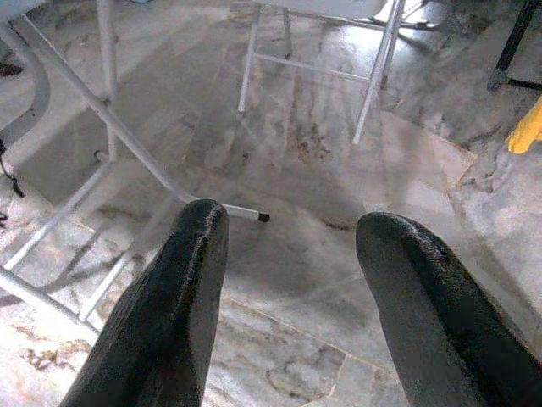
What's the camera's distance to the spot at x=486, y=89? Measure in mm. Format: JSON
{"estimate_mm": 1149}

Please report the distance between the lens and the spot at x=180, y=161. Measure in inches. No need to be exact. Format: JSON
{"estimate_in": 39}

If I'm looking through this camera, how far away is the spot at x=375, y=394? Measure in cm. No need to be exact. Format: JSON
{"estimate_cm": 66}

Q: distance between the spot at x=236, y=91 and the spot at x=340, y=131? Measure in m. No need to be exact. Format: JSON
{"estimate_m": 0.38}

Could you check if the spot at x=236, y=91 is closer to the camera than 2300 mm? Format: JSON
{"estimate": true}

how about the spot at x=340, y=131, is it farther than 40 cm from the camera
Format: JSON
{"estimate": true}

